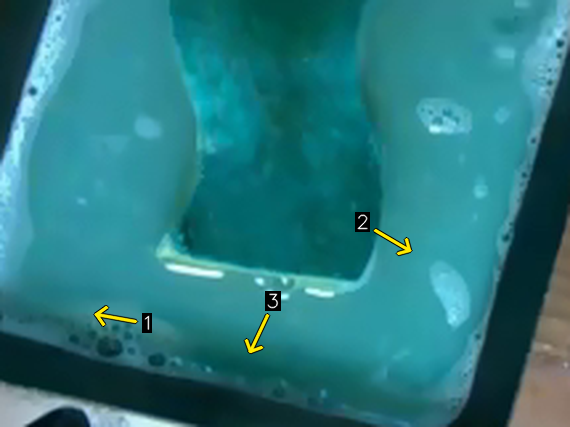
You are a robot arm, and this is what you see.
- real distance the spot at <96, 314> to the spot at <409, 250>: 0.109 meters
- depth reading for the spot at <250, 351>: 0.310 meters
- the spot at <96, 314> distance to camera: 0.308 meters
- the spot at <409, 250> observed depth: 0.308 meters
